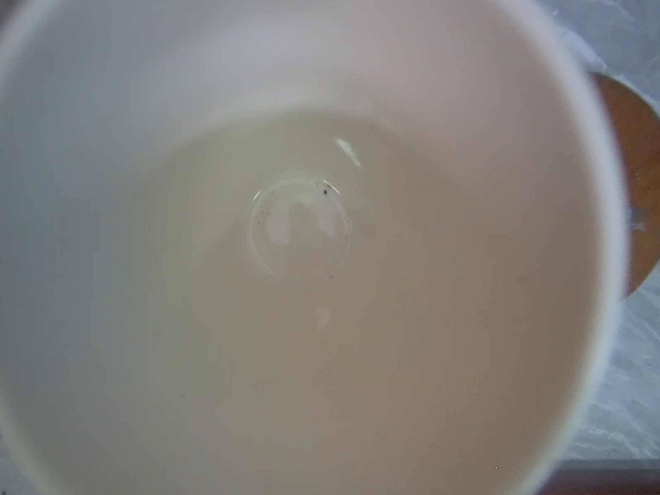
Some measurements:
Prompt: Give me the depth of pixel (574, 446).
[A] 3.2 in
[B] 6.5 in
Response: B

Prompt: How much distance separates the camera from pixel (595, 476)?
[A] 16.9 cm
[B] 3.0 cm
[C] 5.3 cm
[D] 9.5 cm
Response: A

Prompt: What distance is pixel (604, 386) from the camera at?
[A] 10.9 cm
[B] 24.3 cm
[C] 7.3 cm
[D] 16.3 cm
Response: D

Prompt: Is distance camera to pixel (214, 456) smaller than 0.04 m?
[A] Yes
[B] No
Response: B

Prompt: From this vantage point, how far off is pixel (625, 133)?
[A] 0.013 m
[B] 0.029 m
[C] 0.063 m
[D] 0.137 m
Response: D

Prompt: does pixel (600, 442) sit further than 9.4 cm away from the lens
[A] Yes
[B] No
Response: A

